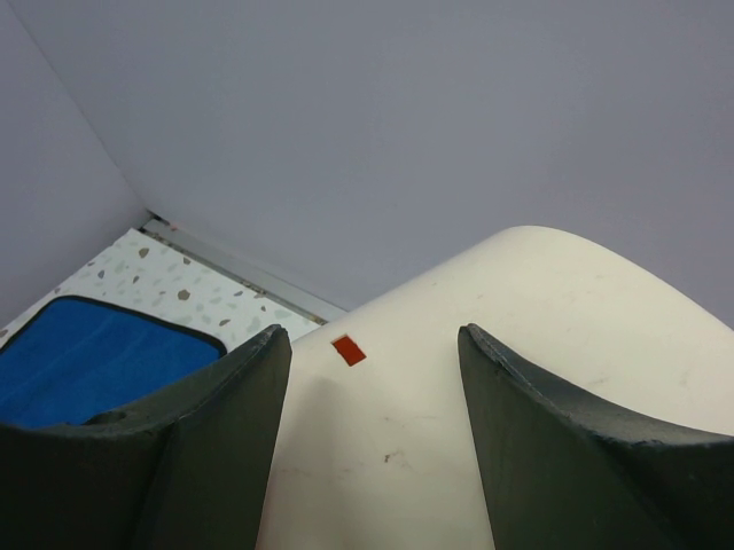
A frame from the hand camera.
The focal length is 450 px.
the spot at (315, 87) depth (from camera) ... 31.0 cm
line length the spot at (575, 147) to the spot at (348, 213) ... 20.3 cm
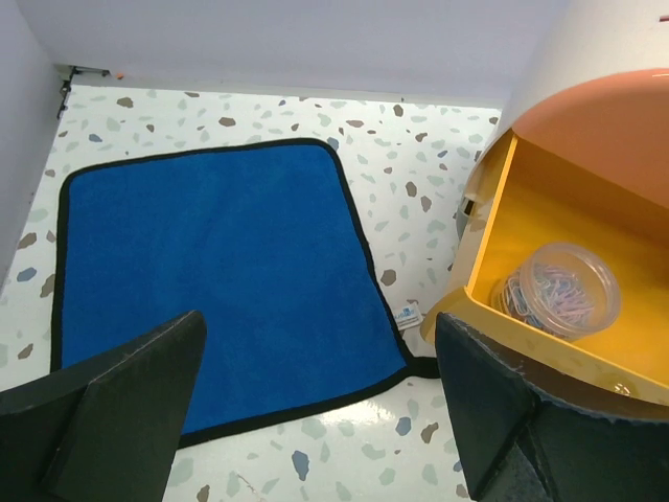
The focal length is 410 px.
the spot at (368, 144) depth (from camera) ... 47.5 cm
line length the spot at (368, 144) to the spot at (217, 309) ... 25.3 cm
